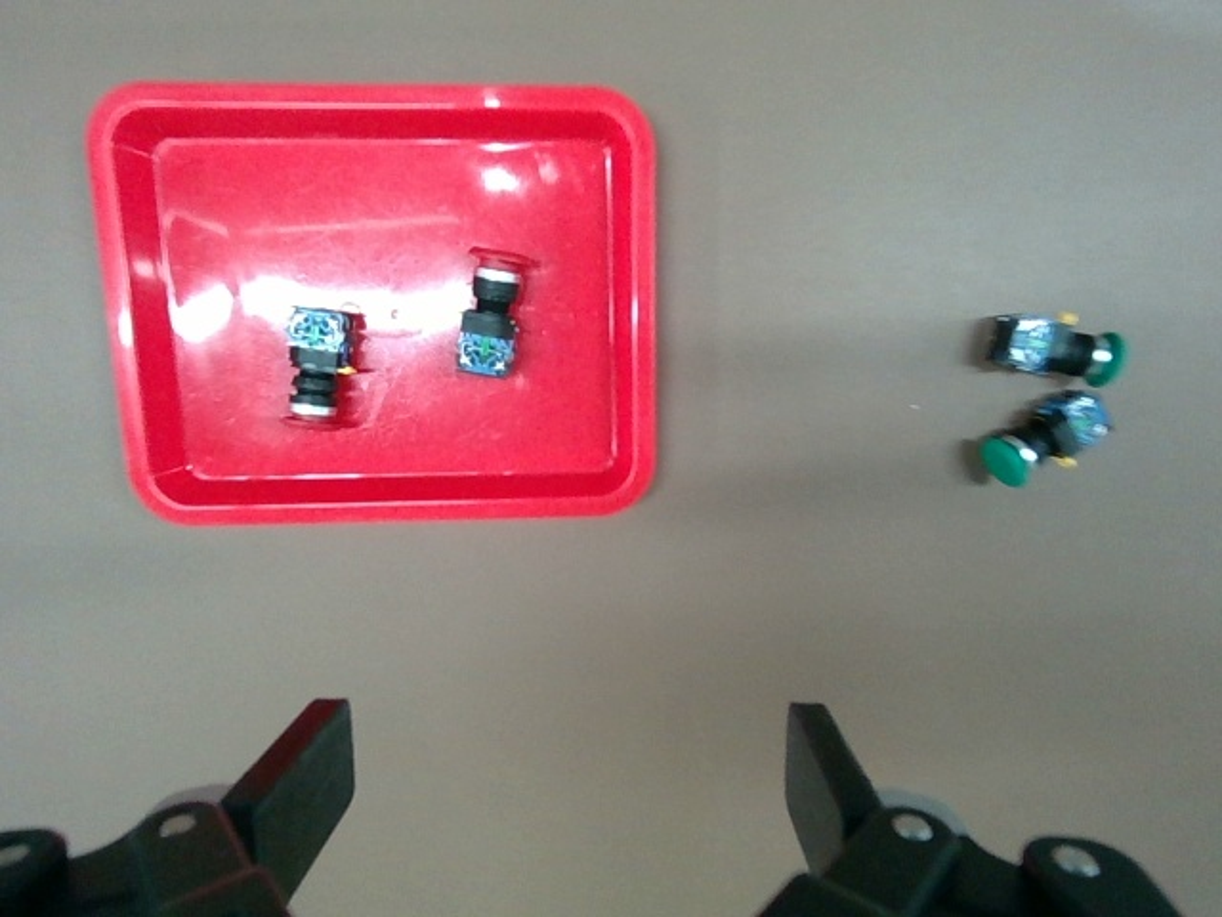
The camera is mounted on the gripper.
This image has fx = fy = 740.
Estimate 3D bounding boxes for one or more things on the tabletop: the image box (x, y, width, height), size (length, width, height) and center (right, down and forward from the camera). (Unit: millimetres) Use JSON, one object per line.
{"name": "red plastic tray", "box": [88, 84, 567, 439], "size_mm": [331, 261, 29], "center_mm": [-141, -93, 472]}

